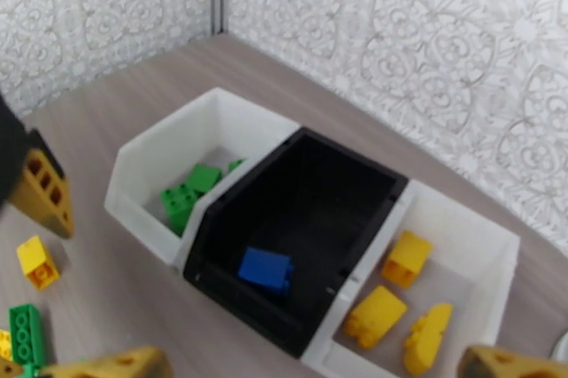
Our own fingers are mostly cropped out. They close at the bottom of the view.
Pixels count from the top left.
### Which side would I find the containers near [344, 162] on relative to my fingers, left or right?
right

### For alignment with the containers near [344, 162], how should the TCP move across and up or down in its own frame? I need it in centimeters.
right 2.3 centimeters and down 5.0 centimeters

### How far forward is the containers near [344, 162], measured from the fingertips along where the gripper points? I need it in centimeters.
approximately 26.7 centimeters

